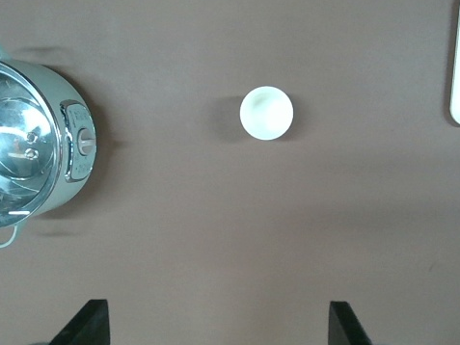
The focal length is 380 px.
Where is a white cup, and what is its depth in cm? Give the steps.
Location: (265, 113)
Edges: (266, 86), (266, 140)
Apparent size = 140 - 86 = 54 px
Real size ≈ 7.9 cm
Distance = focal length × real size / apparent size = 380 × 7.9 / 54 = 55.6 cm
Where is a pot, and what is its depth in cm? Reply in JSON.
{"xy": [13, 132], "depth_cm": 56.4}
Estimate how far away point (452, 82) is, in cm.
60.4
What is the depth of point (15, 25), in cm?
61.0
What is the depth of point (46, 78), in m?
0.540
